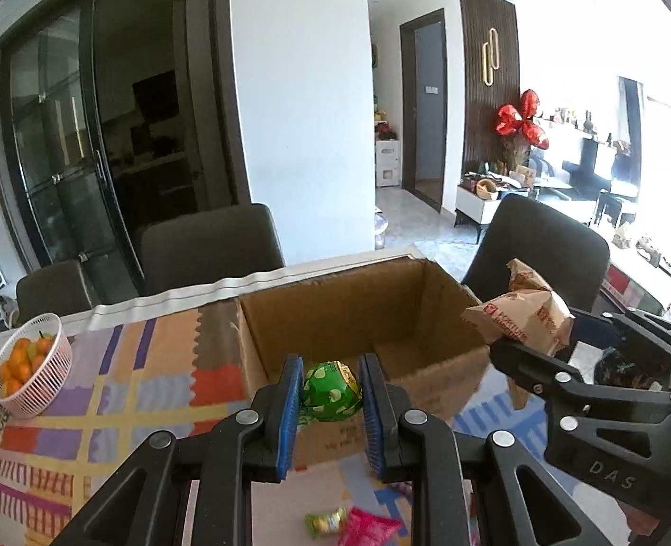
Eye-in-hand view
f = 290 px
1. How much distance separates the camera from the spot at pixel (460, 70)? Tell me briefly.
Estimated at 1.85 metres.
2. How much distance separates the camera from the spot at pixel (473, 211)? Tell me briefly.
Estimated at 2.20 metres.
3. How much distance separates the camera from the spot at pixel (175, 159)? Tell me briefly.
Estimated at 2.64 metres.
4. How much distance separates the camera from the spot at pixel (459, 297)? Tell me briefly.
Estimated at 0.30 metres.
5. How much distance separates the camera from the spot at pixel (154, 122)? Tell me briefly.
Estimated at 2.55 metres.
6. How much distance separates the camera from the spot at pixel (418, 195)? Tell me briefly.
Estimated at 3.27 metres.
